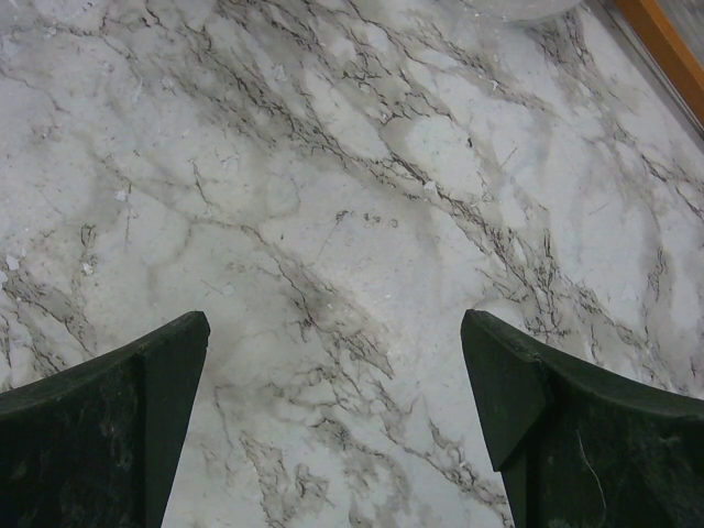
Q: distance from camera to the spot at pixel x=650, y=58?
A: 0.335 metres
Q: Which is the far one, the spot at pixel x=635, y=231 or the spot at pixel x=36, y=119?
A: the spot at pixel x=635, y=231
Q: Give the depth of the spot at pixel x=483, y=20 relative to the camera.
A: 0.310 metres
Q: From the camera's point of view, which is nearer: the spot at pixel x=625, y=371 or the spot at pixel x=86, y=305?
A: the spot at pixel x=86, y=305
